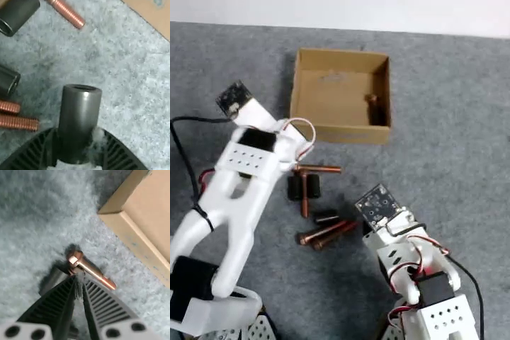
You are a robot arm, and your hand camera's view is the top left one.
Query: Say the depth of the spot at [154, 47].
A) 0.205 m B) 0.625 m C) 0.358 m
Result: A
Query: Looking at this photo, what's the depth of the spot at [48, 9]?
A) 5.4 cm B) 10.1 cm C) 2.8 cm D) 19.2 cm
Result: D
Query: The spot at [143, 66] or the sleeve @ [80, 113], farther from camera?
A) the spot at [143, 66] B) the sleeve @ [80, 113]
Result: A
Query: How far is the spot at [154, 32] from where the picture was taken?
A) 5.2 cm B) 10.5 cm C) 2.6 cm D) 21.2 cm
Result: D
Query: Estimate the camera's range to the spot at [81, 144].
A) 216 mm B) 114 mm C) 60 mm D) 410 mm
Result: B
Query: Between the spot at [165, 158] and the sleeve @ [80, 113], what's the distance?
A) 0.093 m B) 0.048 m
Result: A
